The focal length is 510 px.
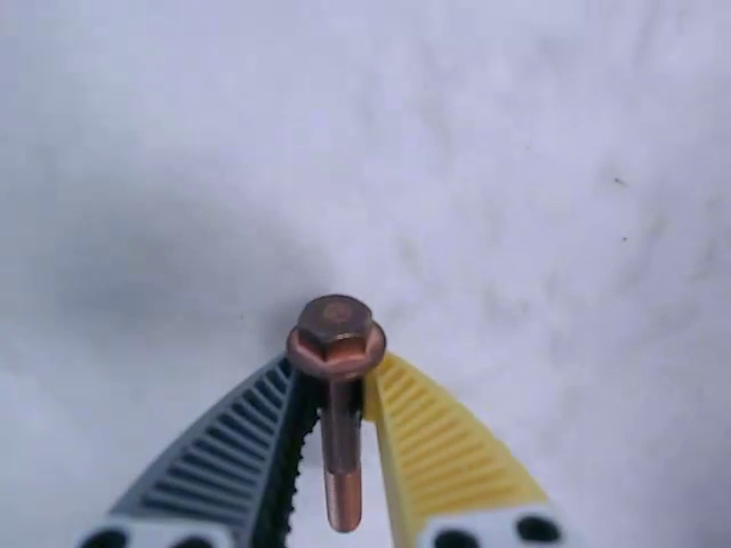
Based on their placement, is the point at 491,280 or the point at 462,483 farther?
the point at 491,280

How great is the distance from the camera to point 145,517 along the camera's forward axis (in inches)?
3.05

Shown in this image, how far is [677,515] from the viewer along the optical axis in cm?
17.3

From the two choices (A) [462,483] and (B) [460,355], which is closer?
(A) [462,483]

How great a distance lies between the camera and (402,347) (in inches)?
5.52

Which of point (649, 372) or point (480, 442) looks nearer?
point (480, 442)

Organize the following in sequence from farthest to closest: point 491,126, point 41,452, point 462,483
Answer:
point 41,452
point 491,126
point 462,483

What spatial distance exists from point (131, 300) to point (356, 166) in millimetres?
67

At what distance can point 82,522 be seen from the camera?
167 millimetres

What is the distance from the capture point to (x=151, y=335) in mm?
136

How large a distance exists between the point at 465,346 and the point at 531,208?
41mm

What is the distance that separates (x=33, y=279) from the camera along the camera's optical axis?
12.8 centimetres

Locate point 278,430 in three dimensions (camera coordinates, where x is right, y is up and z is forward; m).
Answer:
(-0.017, -0.029, 0.097)

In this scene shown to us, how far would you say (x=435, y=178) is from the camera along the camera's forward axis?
11.9 cm

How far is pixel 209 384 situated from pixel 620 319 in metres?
0.113

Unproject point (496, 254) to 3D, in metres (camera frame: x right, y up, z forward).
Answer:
(0.032, 0.005, 0.128)

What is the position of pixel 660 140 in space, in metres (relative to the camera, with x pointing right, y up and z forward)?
(0.066, 0.030, 0.116)

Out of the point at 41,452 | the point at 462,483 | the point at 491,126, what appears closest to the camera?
the point at 462,483

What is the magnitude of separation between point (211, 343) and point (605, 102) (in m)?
0.112

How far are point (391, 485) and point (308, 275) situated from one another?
0.056 m

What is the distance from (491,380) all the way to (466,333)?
1.8 centimetres

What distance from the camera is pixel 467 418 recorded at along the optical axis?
100 mm

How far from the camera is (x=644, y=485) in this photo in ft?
0.546
